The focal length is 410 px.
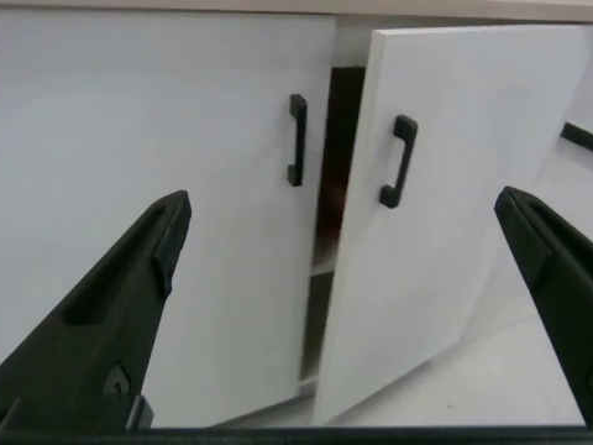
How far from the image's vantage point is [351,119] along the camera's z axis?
47.4 cm

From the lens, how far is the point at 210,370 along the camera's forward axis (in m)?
0.609

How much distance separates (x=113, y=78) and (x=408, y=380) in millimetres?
848

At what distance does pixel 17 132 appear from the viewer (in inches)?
13.73

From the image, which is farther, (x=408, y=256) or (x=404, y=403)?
(x=404, y=403)

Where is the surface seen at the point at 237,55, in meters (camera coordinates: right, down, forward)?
(-0.052, -0.151, 0.372)

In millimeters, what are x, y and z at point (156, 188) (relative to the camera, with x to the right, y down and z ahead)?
(-141, -34, 419)

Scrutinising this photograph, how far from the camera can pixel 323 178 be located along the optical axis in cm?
49.7

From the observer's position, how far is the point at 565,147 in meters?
1.932

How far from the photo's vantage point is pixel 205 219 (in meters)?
0.460

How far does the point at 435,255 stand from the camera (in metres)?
0.621

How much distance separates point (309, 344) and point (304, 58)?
46.9 centimetres

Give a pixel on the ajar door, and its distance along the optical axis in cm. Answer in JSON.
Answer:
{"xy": [479, 186], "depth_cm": 58.1}

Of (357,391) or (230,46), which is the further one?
(357,391)

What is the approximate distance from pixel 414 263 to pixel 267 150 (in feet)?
0.966

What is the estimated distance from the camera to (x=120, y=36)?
332 mm

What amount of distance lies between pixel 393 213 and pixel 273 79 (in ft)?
0.699
